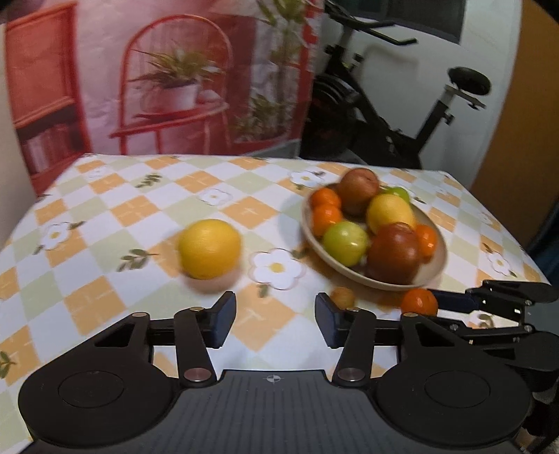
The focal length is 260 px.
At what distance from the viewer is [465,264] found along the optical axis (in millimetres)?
297

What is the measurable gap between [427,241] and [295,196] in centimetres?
19.4

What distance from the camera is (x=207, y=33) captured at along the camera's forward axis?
2.075ft

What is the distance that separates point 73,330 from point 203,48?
85.1cm

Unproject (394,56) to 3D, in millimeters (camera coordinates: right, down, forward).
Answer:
(658, -986, 1071)

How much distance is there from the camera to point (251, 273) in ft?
0.853

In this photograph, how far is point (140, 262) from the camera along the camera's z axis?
251mm

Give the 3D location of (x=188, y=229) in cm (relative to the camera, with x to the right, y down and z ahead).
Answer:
(-7.7, -0.6, 22.6)

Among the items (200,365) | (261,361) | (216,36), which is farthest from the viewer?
(216,36)

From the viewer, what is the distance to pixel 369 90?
1.281m

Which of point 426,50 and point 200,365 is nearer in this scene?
point 200,365

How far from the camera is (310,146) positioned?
1.413 m

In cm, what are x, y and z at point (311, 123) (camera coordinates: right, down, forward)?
(20.4, -61.7, 132.7)

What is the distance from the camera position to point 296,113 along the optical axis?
1187 millimetres

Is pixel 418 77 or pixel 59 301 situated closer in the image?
pixel 59 301

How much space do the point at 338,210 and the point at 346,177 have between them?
56 millimetres

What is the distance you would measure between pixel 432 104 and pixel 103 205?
1468mm

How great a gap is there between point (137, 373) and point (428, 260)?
32.1 centimetres

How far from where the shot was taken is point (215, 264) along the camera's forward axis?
0.729 ft

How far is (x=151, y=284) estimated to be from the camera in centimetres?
23.3

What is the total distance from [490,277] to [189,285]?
15.65 inches

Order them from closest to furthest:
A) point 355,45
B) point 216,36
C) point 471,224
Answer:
point 471,224 < point 216,36 < point 355,45

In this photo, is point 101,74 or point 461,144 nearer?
point 101,74
